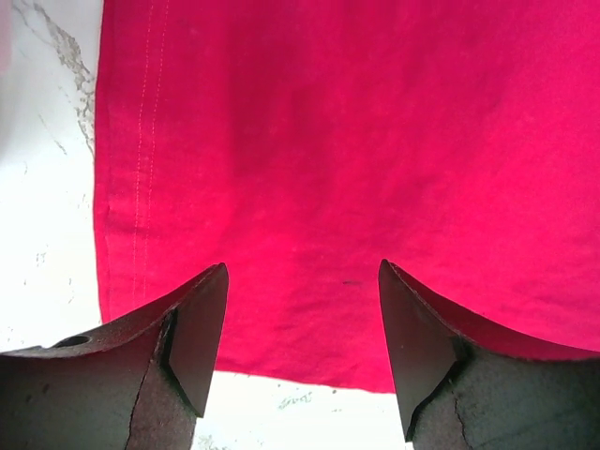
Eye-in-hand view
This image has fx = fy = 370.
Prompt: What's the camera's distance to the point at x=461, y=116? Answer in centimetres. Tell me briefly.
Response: In this image, the depth of the point at x=461, y=116 is roughly 19.1 centimetres.

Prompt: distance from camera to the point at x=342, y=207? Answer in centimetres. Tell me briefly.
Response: The distance between the lens and the point at x=342, y=207 is 21.2 centimetres.

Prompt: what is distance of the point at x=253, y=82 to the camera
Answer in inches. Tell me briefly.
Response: The camera sees the point at x=253, y=82 at a depth of 6.9 inches.

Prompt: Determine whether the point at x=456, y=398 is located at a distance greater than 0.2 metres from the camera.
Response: No.

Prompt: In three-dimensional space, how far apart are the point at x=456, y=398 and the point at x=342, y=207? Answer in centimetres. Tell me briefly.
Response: As the crow flies, the point at x=456, y=398 to the point at x=342, y=207 is 14.6 centimetres.

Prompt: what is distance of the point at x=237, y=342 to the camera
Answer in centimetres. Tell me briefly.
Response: From the viewpoint of this photo, the point at x=237, y=342 is 25.5 centimetres away.

